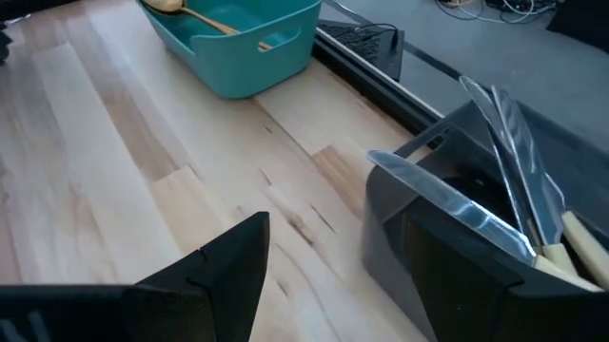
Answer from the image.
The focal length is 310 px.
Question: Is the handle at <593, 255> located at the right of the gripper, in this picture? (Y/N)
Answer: Y

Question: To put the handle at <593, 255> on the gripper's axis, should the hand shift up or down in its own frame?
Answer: down

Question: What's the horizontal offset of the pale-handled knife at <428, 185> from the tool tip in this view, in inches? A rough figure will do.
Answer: right 2 inches

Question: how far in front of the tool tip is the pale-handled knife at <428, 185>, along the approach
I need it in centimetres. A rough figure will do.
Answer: 6 centimetres

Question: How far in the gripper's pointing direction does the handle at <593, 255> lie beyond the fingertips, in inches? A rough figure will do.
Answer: 2 inches

